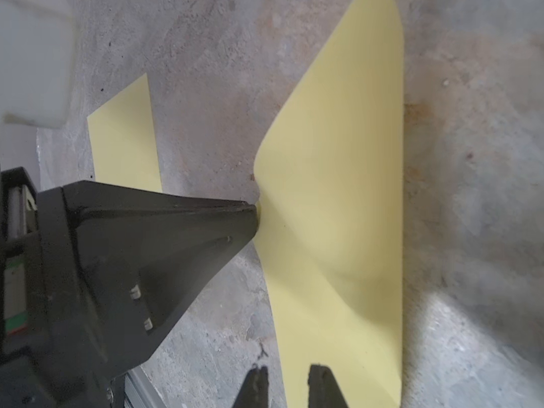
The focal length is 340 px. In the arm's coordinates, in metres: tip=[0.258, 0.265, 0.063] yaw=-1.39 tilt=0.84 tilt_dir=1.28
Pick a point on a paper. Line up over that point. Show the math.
Paper: pixel (357, 326)
Going straight down, the gripper lands at: (381, 317)
Error right in the picture ≈ -0.012 m
Error up in the picture ≈ -0.008 m
Picture right, in the arm's axes = (cos(yaw), sin(yaw)) = (cos(-1.39), sin(-1.39)) = (0.180, -0.984)
Picture up, in the arm's axes = (-sin(yaw), cos(yaw)) = (0.984, 0.180)
Move = error right × picture right + error up × picture up = -0.012 × (0.180, -0.984) + (-0.008) × (0.984, 0.180) = (-0.010, 0.010) m
New position = tip + move = (0.258, 0.265) + (-0.010, 0.010) = (0.248, 0.275) m
Length of the move = √((-0.010)² + 0.010²) = 0.014 m
Lined up before the move (within 0.02 m)? 0.014 < 0.02, so yes
